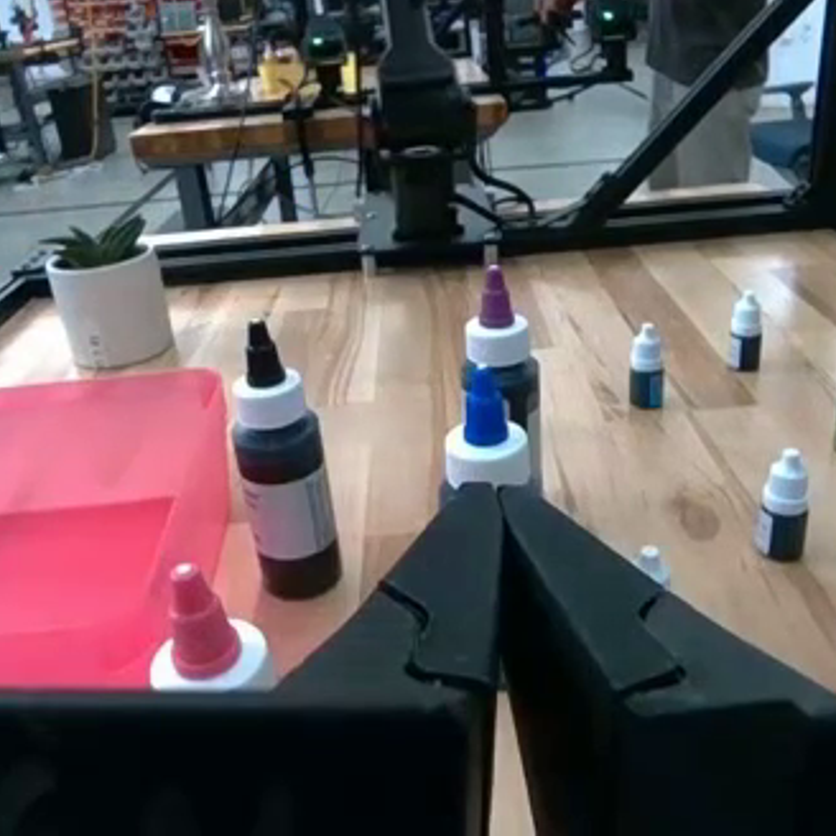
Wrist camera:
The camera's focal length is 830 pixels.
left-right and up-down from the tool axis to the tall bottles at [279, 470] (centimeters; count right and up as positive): [-7.1, -8.7]
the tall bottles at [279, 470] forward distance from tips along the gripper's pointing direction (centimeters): 19.7
